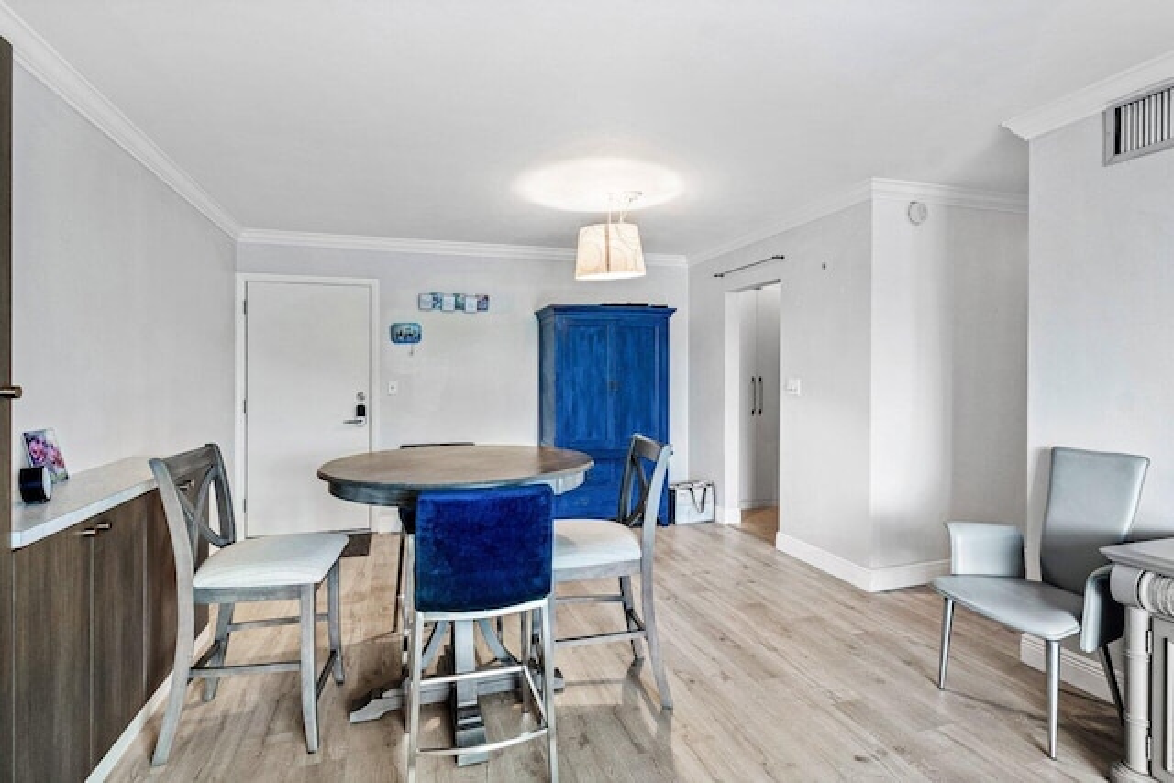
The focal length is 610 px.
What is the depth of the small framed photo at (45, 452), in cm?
202.5
